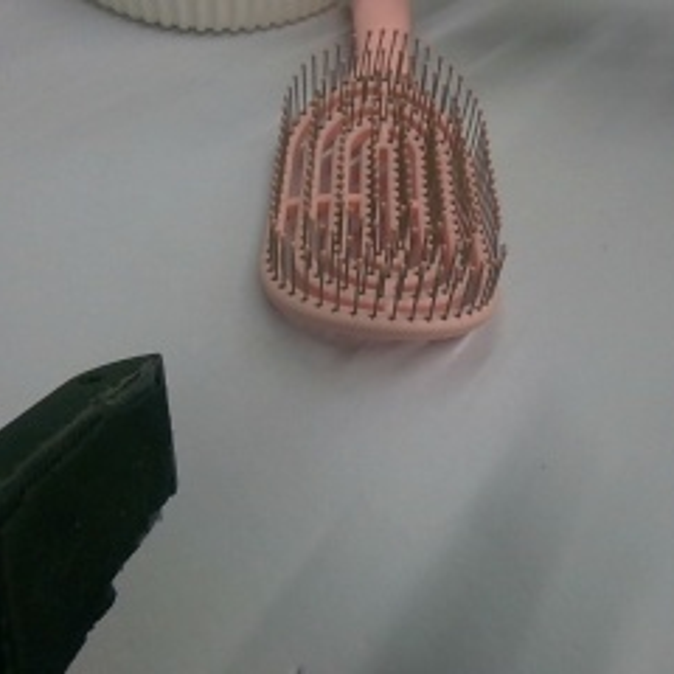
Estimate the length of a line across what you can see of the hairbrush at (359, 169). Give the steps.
Real size ≈ 8.1 cm
Opposite edges: (273, 169), (492, 169)
Size in pixels = 492 − 273 = 219 px
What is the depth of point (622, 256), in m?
0.219
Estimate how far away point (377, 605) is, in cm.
13.1
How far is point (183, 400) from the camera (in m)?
0.155
